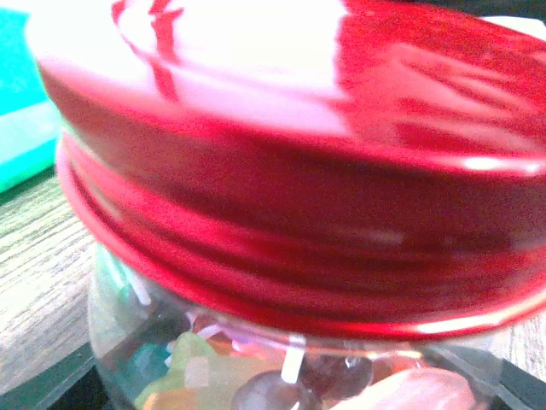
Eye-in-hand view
farther from lens, the spot at pixel 533,314 or the spot at pixel 20,307 - the spot at pixel 533,314
depth at the spot at pixel 31,222 - 7.3 inches
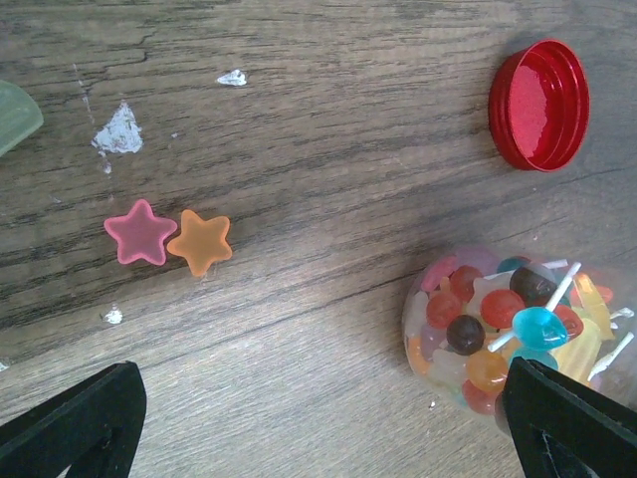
farther from lens, the spot at pixel 531,142 or the spot at pixel 435,317 - the spot at pixel 531,142
depth at the spot at pixel 577,353 - 5.3 inches
